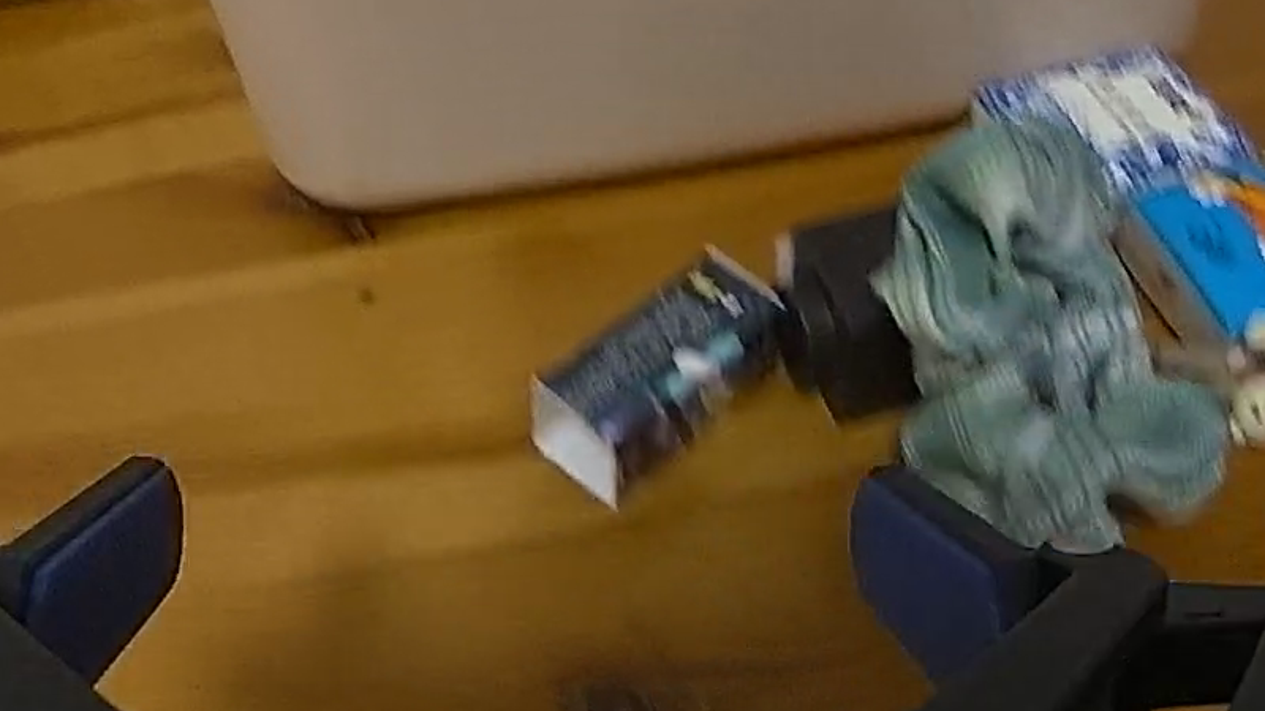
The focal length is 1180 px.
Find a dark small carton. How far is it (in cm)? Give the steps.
Location: (655, 375)
Opposite edges: (551, 463), (765, 284)
Size in the image = √((765 - 551)² + (463 - 284)²) = 279 px
Real size ≈ 5.8 cm
Distance from the camera = focal length · real size / size in the image = 1180 · 5.8 / 279 = 24.5 cm
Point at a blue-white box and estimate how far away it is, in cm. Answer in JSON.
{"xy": [1120, 106], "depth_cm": 27.6}
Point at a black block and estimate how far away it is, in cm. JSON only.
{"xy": [846, 312], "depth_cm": 22.6}
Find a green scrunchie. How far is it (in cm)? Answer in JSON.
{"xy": [1025, 334], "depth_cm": 20.4}
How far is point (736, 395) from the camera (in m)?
0.253
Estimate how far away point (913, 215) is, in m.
0.216
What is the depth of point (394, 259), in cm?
30.2
